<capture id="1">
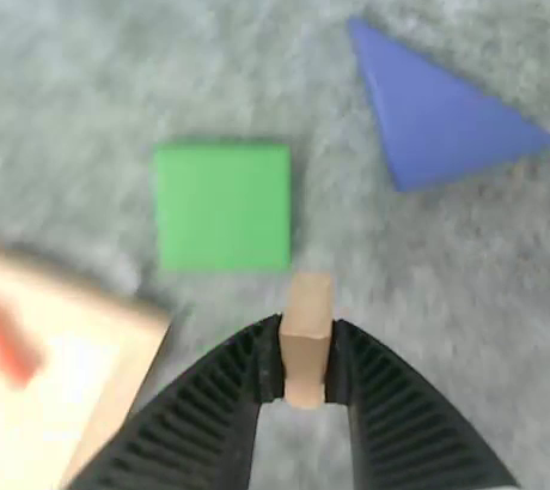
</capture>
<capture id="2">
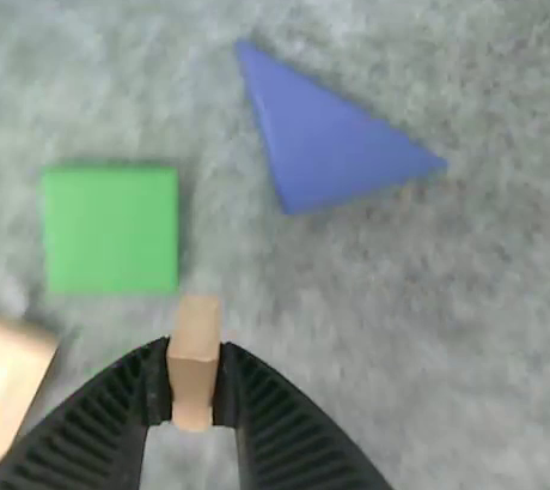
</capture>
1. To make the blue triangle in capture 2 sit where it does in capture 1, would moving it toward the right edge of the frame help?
Yes
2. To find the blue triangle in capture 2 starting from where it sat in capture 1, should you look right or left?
Left
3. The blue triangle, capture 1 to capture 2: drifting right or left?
Left
